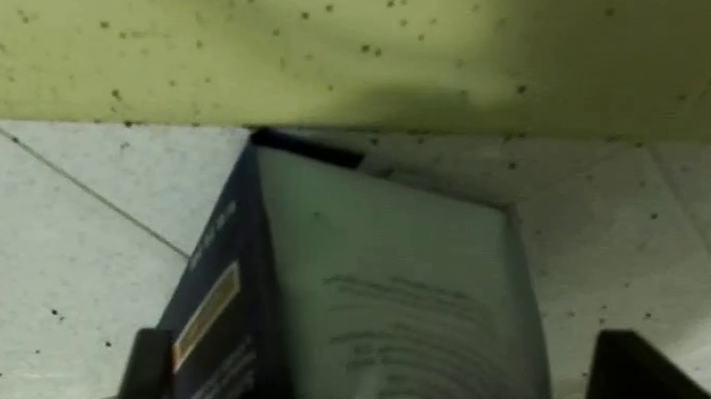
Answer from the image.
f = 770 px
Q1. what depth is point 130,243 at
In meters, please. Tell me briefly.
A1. Approximately 0.203 m.

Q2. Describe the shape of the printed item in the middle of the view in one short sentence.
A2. It is box-shaped, with flat faces and straight edges.

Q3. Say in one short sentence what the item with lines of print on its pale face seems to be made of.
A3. It seems to be made of thin card or paper.

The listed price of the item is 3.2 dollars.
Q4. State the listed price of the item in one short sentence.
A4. The listed price is 3.2 dollars.

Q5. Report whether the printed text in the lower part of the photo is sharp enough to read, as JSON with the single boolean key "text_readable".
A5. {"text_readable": false}

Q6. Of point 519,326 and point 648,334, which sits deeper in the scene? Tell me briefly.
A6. Point 648,334 is deeper.

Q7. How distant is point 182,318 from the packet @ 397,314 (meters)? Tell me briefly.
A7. roughly 0.063 m

